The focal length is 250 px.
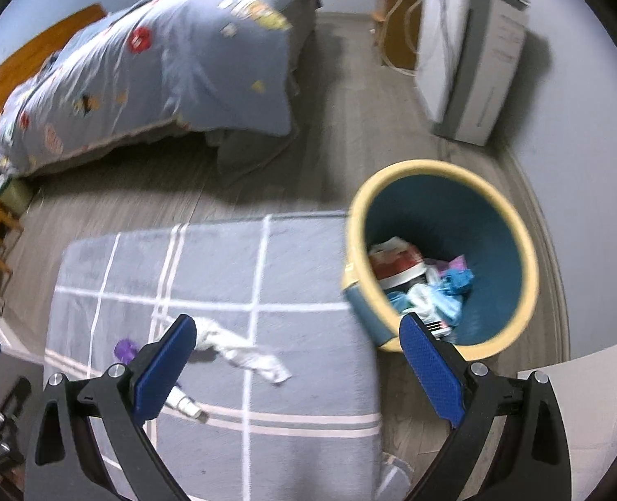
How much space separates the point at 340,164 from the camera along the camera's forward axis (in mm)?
672

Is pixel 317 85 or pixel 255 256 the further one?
pixel 317 85

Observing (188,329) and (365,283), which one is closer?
(188,329)

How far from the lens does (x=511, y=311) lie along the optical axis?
0.745 ft

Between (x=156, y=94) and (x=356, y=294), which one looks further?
(x=156, y=94)

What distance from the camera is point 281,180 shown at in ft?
2.14

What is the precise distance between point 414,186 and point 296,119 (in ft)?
2.04

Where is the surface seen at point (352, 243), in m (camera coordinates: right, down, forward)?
(0.044, -0.007, 0.252)

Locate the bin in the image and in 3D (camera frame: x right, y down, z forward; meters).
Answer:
(502, 214), at (0.272, -0.050, 0.273)

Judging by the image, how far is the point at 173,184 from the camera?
0.68m

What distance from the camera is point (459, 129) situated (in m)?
0.68

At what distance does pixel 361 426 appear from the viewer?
0.20 metres

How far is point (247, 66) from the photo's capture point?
1.245 feet

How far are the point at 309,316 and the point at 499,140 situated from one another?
3.020 ft

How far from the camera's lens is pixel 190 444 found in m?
0.19

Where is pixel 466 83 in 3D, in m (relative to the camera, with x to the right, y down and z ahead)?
(0.484, -0.500, 0.524)

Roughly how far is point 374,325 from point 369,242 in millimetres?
182

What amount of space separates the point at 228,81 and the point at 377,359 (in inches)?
20.77
